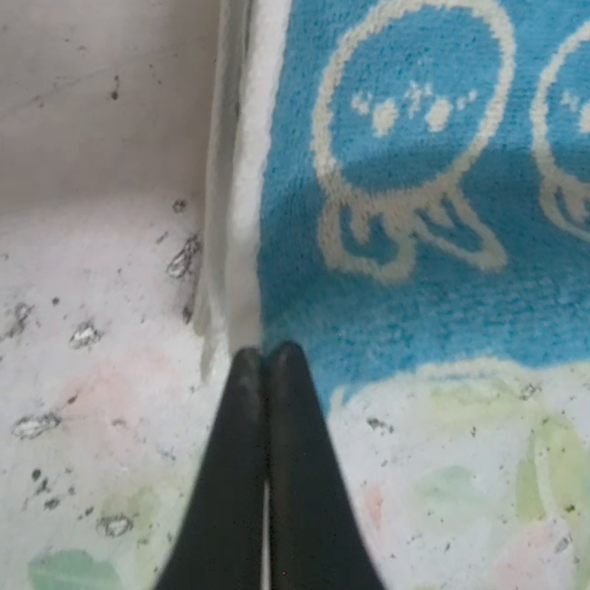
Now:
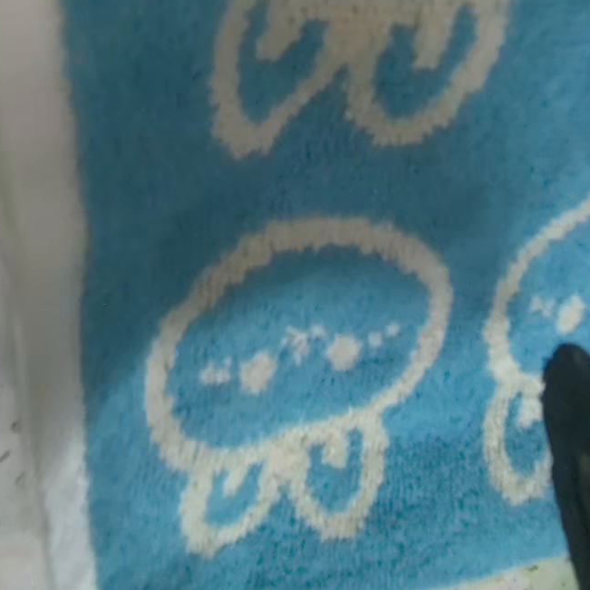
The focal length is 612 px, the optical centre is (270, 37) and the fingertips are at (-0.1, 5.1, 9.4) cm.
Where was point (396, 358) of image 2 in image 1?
[470, 124]
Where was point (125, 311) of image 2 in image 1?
[320, 17]
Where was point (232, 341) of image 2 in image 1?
[377, 77]
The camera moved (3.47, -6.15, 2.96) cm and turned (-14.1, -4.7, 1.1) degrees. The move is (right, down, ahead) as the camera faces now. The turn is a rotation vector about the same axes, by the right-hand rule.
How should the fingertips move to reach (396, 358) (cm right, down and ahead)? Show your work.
Same point in image 1: (470, 124)
Lens distortion: small
Corrected for the turn = (470, 124) rotated by (14.1, 4.7, -1.1) degrees = (527, -32)
Parallax in y = -32 − 358 = -390 px
Pixels from centre = -32 − 37 = -69 px
Depth = (focal length × move down − pixels from centre × move ahead) / parallax = (612 × (-6.15) − (-69) × 2.96) / (-390) = (-3763.8 − (-204.24)) / (-390) = -3559.56 / (-390) = 9.1 cm
Right of the camera ≈ 1.9 cm
Down from the camera ≈ 4.5 cm
From the fingertips = (right, down, depth) − fingertips = (1.9, 4.5, 9.1) − (-0.1, 5.1, 9.4) = (2.0, -0.6, -0.3) cm
Between the fingers? yes
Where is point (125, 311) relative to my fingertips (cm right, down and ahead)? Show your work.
Same point in image 1: (320, 17)
Lens distortion: small
Corrected for the turn = (320, 17) rotated by (14.1, 4.7, -1.1) degrees = (372, -141)
Parallax in y = -141 − 311 = -452 px
Pixels from centre = -141 − 37 = -178 px
Depth = (focal length × move down − pixels from centre × move ahead) / parallax = (612 × (-6.15) − (-178) × 2.96) / (-452) = (-3763.8 − (-526.88)) / (-452) = -3236.92 / (-452) = 7.2 cm
Right of the camera ≈ -1.7 cm
Down from the camera ≈ 3.0 cm
From the fingertips = (right, down, depth) − fingertips = (-1.7, 3.0, 7.2) − (-0.1, 5.1, 9.4) = (-1.6, -2.1, -2.2) cm
Between the fingers? no
